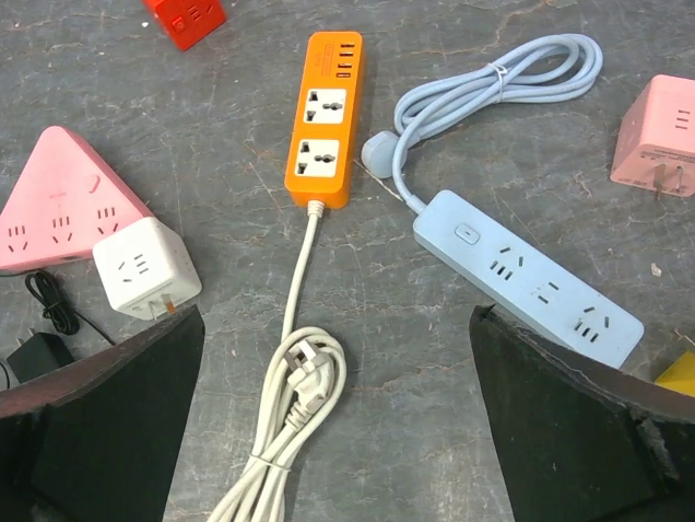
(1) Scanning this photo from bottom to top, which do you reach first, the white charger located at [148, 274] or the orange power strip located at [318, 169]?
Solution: the white charger
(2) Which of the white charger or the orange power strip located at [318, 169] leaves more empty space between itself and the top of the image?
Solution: the white charger
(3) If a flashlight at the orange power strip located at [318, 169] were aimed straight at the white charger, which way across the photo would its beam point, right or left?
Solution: left
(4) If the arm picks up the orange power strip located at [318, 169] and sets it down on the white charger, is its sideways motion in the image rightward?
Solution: no
